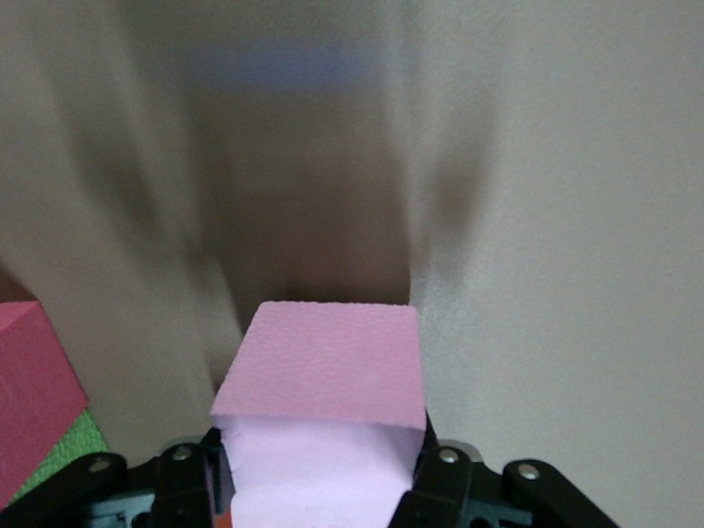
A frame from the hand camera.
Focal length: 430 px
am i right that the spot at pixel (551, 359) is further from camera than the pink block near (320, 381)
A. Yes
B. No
A.

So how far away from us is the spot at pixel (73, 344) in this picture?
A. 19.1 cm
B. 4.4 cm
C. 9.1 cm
A.

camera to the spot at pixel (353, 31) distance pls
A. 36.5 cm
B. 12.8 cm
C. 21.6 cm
B.

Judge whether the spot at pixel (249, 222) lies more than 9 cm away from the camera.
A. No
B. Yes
B.

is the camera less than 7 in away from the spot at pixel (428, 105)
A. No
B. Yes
B.

